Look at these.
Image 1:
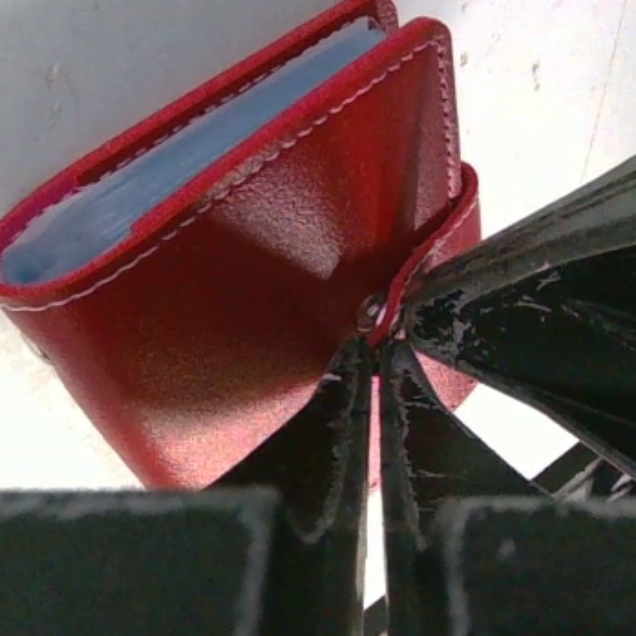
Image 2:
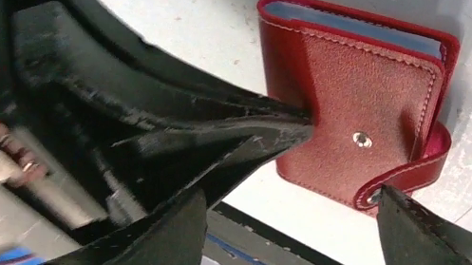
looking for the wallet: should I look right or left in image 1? left
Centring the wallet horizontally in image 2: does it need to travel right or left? left
